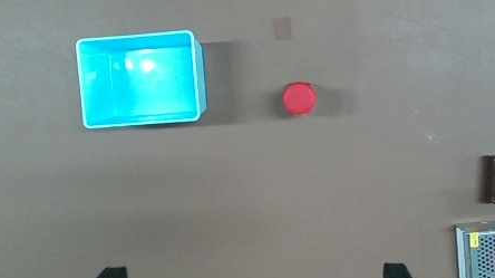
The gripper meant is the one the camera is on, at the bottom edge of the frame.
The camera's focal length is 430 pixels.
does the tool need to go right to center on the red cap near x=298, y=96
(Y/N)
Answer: Y
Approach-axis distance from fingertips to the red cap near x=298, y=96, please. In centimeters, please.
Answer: Close to 35.0 cm.
